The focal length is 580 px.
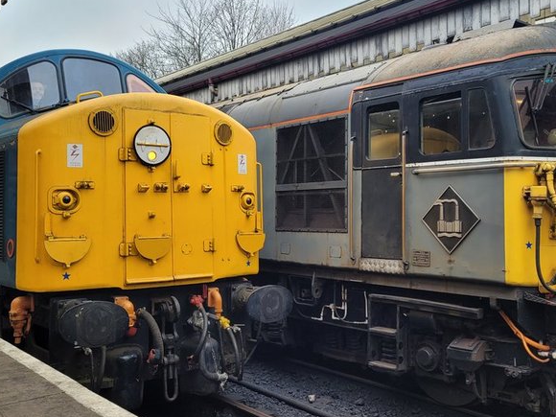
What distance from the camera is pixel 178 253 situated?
203 inches

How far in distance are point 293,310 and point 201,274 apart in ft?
8.27

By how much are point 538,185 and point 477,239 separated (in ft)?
2.24

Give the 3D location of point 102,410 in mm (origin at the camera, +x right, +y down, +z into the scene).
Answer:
(-1084, 1245, 3607)

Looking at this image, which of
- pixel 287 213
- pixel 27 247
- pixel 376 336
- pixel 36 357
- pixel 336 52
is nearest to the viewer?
pixel 27 247

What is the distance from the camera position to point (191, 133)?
5275 mm

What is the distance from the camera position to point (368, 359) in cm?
630

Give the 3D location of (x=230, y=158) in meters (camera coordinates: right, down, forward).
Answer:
(-0.46, -0.48, 5.61)

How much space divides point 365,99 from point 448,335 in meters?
2.61

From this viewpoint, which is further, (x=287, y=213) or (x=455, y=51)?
(x=287, y=213)

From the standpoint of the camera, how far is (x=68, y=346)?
4877 mm

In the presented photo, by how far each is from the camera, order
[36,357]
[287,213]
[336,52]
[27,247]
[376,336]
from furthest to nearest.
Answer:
1. [336,52]
2. [287,213]
3. [376,336]
4. [36,357]
5. [27,247]

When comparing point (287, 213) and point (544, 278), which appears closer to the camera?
point (544, 278)

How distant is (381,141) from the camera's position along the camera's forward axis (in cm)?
627

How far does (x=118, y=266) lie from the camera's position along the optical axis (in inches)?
189

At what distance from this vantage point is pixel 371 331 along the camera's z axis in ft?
20.4

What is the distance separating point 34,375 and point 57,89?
278cm

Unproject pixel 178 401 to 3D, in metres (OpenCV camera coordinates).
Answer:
(-1.04, 2.01, 6.14)

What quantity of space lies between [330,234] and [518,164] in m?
2.37

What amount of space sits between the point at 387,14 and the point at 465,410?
6003 mm

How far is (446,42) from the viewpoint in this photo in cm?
632

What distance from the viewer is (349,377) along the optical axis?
23.2 feet

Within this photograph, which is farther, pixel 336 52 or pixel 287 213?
pixel 336 52
